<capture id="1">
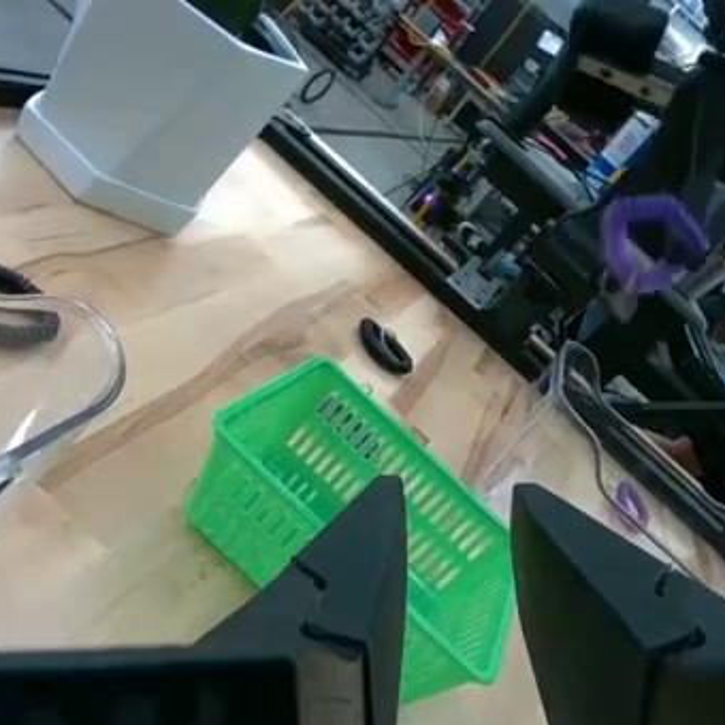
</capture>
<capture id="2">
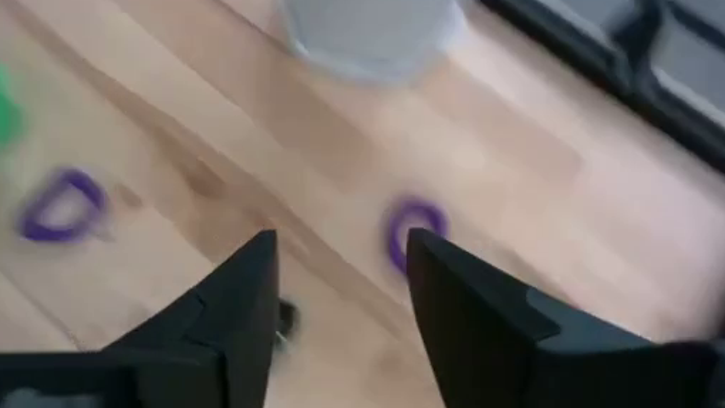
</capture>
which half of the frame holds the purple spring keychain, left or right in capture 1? right
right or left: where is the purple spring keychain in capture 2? left
